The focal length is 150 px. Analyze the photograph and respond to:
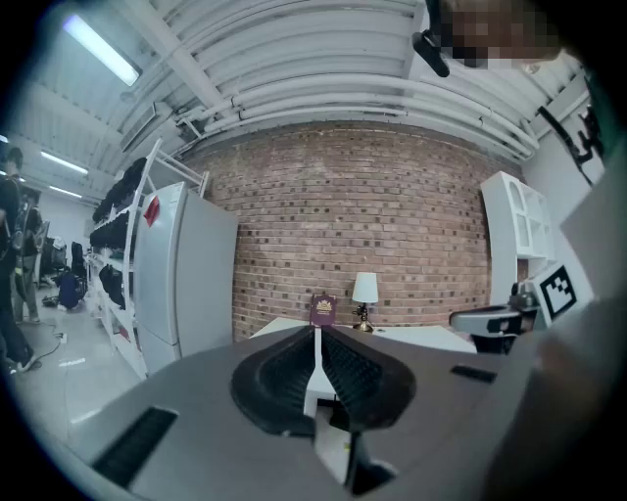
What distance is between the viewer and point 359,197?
1.033 metres

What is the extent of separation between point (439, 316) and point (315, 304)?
3.076 feet

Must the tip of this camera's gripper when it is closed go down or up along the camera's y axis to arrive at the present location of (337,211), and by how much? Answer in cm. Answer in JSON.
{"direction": "up", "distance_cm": 33.8}

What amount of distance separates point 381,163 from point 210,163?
1.770 m

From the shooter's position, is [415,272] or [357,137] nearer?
[415,272]

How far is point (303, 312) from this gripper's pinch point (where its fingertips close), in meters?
0.989

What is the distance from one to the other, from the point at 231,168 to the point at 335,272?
1.400 metres

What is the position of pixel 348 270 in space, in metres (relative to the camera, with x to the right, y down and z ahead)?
(0.228, 0.137, 0.996)

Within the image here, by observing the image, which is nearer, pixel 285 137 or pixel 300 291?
pixel 300 291

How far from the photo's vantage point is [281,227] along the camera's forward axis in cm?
109.8

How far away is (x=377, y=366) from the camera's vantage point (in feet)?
0.168

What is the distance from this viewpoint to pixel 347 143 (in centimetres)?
109.1

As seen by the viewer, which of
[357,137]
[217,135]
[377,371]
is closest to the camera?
[377,371]

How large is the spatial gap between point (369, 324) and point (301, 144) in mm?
1578

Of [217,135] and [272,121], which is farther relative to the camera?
[217,135]

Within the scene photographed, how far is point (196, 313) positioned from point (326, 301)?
810 millimetres

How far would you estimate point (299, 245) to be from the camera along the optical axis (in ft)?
3.493

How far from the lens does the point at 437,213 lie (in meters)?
0.930

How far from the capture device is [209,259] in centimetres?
80.5

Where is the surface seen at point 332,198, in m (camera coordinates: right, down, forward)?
(0.130, -0.395, 1.062)

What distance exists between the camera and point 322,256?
3.383 feet

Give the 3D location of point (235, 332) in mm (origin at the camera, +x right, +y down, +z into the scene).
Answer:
(-679, 697, 1073)

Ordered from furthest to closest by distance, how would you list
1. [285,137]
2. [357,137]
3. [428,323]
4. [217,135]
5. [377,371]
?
1. [217,135]
2. [285,137]
3. [357,137]
4. [428,323]
5. [377,371]

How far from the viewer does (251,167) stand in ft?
3.958

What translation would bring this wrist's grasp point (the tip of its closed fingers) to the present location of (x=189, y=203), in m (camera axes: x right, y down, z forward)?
(-0.683, -0.311, 0.520)

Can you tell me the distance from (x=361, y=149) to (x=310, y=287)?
3.923 ft

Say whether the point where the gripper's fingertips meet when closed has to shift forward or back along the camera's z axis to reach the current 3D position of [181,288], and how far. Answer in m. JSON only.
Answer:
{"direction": "forward", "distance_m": 0.492}
